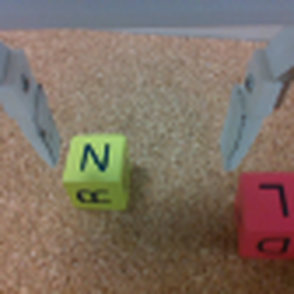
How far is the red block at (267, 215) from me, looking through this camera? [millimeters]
It's about 195 millimeters away.
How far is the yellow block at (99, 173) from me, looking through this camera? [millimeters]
It's about 217 millimeters away.
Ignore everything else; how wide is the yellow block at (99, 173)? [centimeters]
Around 3.7 centimeters, I'd say.
